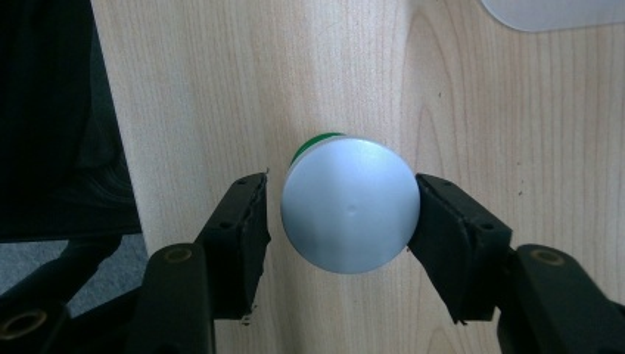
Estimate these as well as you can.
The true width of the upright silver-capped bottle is 4cm.
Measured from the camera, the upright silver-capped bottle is 8cm away.
